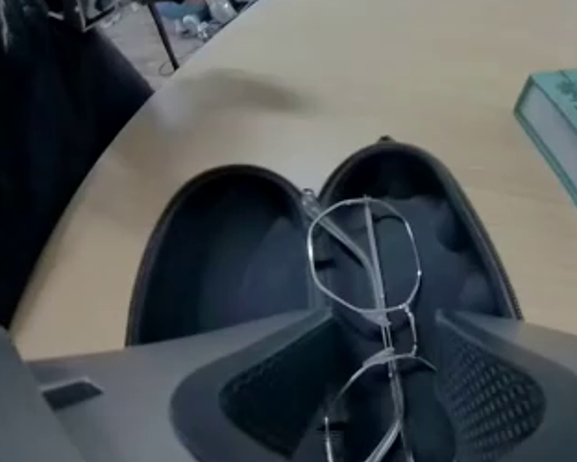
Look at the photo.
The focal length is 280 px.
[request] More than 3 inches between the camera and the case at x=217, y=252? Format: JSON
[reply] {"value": true}
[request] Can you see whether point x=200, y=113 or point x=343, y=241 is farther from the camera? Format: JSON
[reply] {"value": "point x=200, y=113"}
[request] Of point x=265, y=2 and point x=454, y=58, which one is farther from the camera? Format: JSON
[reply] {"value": "point x=265, y=2"}
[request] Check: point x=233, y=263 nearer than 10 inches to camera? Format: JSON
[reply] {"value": true}
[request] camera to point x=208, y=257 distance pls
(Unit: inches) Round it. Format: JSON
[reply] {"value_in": 6}
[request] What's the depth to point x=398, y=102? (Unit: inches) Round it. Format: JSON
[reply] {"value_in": 7}
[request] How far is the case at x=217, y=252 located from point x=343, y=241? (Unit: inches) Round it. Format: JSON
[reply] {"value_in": 3}
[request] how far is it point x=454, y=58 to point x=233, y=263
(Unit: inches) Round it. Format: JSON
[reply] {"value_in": 9}
